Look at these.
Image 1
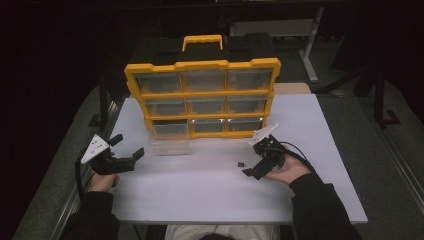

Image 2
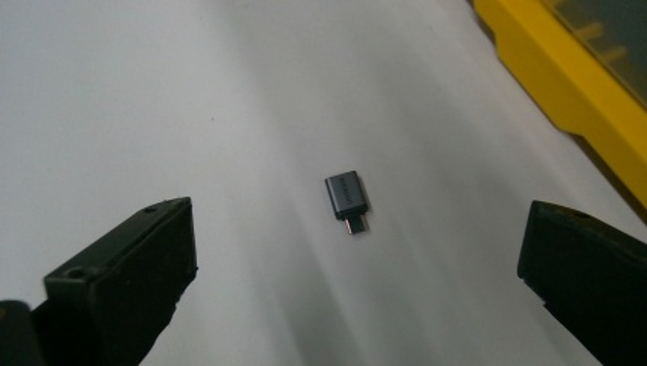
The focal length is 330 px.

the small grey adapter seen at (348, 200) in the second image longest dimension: 2.6 cm.
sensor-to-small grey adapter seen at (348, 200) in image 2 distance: 14.2 cm.
